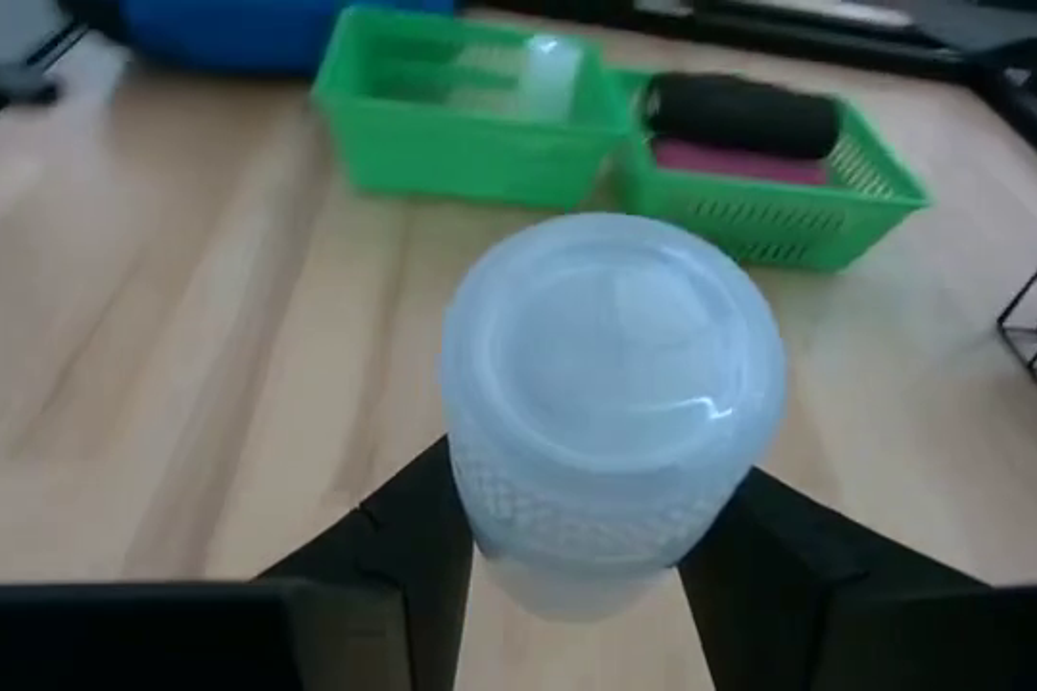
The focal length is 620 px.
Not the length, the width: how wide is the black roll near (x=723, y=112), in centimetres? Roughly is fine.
4 cm.

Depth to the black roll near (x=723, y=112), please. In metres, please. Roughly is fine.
0.33 m.

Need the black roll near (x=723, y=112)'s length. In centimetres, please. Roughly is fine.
11 cm.

